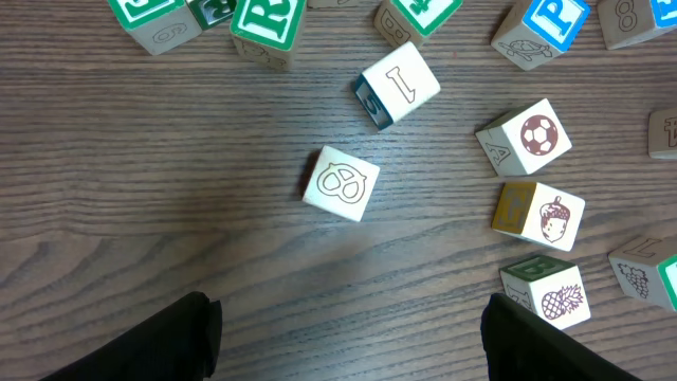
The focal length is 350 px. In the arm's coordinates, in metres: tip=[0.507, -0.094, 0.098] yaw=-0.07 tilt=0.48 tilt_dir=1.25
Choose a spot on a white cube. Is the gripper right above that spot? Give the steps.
White cube: at (344, 176)
Going straight down, the gripper lands at: (314, 252)
Error right in the picture ≈ 0.012 m
Error up in the picture ≈ 0.042 m
Picture right, in the arm's axes = (cos(yaw), sin(yaw)) = (cos(-0.07), sin(-0.07)) = (0.998, -0.070)
Picture up, in the arm's axes = (-sin(yaw), cos(yaw)) = (0.070, 0.998)
Move = error right × picture right + error up × picture up = 0.012 × (0.998, -0.070) + 0.042 × (0.070, 0.998) = (0.015, 0.041) m
Goal = tip + move = (0.507, -0.094) + (0.015, 0.041) = (0.522, -0.053) m
Distance to move = √(0.015² + 0.041²) = 0.044 m
Lined up (within 0.02 m)? 0.044 ≥ 0.02, so no
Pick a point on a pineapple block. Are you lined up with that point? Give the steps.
Pineapple block: at (642, 260)
Going straight down, the gripper lands at: (314, 252)
Error right in the picture ≈ 0.189 m
Error up in the picture ≈ -0.004 m
Picture right, in the arm's axes = (cos(yaw), sin(yaw)) = (cos(-0.07), sin(-0.07)) = (0.998, -0.070)
Picture up, in the arm's axes = (-sin(yaw), cos(yaw)) = (0.070, 0.998)
Move = error right × picture right + error up × picture up = 0.189 × (0.998, -0.070) + (-0.004) × (0.070, 0.998) = (0.188, -0.017) m
Goal = tip + move = (0.507, -0.094) + (0.188, -0.017) = (0.695, -0.111) m
Distance to move = √(0.188² + (-0.017)²) = 0.189 m
Lined up (within 0.02 m)? 0.189 ≥ 0.02, so no
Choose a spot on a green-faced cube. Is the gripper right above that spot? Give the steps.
Green-faced cube: at (159, 21)
Going straight down, the gripper lands at: (314, 252)
Error right in the picture ≈ -0.074 m
Error up in the picture ≈ 0.112 m
Picture right, in the arm's axes = (cos(yaw), sin(yaw)) = (cos(-0.07), sin(-0.07)) = (0.998, -0.070)
Picture up, in the arm's axes = (-sin(yaw), cos(yaw)) = (0.070, 0.998)
Move = error right × picture right + error up × picture up = -0.074 × (0.998, -0.070) + 0.112 × (0.070, 0.998) = (-0.066, 0.117) m
Goal = tip + move = (0.507, -0.094) + (-0.066, 0.117) = (0.441, 0.023) m
Distance to move = √((-0.066)² + 0.117²) = 0.134 m
Lined up (within 0.02 m)? 0.134 ≥ 0.02, so no
